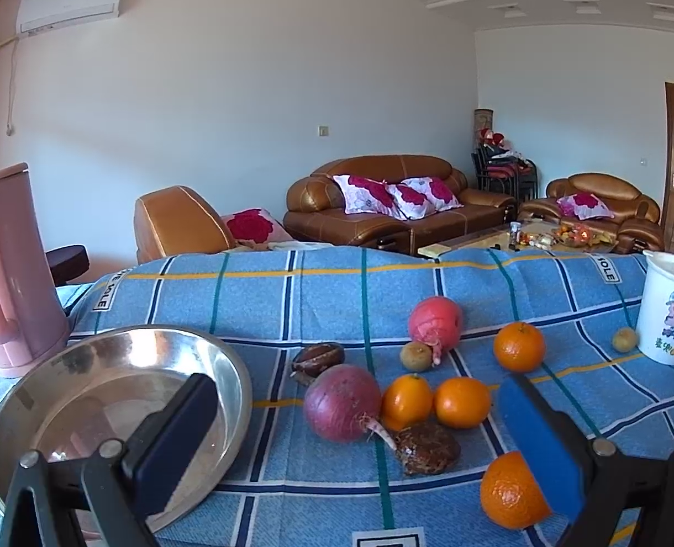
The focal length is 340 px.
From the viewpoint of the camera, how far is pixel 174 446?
7.7cm

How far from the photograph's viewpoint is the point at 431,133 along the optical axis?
3.524m

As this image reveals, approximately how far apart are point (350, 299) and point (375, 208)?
211.1 centimetres

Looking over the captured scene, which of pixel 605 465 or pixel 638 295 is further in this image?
pixel 638 295

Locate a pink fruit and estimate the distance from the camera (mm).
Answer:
(436, 322), 274 mm

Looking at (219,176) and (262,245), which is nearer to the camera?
(262,245)

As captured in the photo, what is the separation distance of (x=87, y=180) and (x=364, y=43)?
2.703m

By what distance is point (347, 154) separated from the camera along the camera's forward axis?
2.960 metres

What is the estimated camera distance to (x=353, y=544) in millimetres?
131

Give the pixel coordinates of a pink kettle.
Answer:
(2,267)

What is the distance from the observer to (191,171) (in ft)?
7.263

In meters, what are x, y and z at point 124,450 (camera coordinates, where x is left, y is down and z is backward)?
(0.055, 0.044, -0.064)

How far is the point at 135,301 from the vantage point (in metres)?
0.342

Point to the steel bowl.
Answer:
(35, 399)

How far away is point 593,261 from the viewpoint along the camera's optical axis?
33.4 centimetres

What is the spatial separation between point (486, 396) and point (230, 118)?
2584 mm

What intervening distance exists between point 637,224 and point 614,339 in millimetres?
3177

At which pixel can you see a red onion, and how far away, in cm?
(343, 402), 19.0 cm

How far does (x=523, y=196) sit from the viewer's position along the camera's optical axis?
11.327 ft

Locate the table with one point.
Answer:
(311, 289)

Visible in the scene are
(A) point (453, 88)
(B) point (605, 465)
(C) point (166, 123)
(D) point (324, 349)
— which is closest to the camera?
(B) point (605, 465)

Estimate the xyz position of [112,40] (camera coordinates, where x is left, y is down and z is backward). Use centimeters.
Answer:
(158.9, -161.8, -153.4)
